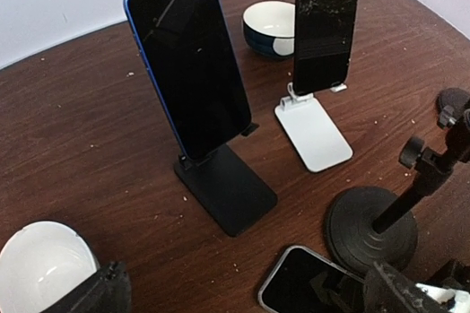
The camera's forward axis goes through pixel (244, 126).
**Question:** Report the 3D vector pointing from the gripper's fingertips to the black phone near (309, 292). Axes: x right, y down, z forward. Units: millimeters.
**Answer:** (63, 109, 167)

